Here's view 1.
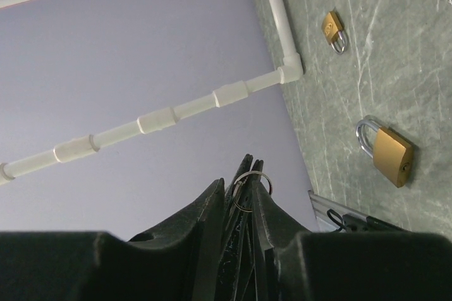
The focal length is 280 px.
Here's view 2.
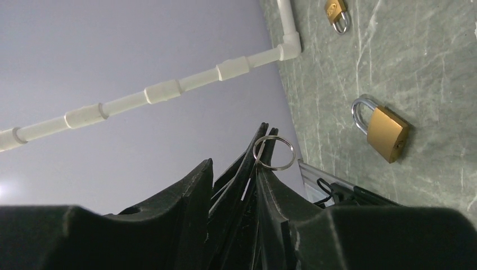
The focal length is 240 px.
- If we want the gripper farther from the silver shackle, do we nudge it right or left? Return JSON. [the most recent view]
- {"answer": "left"}
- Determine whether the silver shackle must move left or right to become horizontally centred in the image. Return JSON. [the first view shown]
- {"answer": "left"}
